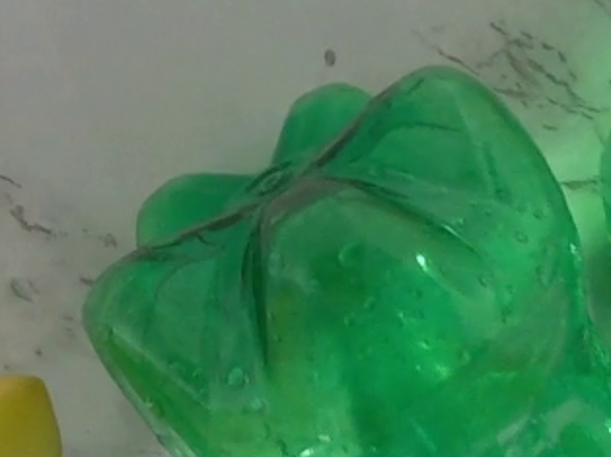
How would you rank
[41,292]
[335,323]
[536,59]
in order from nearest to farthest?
[335,323]
[41,292]
[536,59]

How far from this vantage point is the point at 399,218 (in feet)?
0.32

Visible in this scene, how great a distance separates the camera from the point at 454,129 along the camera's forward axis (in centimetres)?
11.6

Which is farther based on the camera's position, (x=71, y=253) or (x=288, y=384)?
(x=71, y=253)

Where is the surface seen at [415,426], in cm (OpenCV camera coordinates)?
(1.4, 2.4, 9.4)

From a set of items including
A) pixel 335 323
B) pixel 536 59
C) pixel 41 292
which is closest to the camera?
pixel 335 323

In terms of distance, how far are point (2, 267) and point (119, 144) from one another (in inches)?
0.98

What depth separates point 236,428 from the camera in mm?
95

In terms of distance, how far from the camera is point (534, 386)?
10.1 cm

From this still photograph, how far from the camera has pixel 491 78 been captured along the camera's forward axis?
0.467ft

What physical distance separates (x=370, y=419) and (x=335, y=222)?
0.02 metres

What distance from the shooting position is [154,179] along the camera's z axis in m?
0.12

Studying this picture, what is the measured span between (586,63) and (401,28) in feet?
0.14

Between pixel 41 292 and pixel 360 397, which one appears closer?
pixel 360 397

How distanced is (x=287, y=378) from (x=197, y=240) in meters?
0.02

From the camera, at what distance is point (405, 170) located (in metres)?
0.11

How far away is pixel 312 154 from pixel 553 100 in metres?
0.06

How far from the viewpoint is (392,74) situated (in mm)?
135

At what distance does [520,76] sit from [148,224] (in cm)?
7.6

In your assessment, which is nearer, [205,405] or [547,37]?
[205,405]

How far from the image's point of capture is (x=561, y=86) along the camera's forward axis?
14.8 cm

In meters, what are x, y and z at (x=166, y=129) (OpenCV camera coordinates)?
(-0.022, -0.016, 0.123)

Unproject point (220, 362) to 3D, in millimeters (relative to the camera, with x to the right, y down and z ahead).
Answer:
(-10, 16, 95)
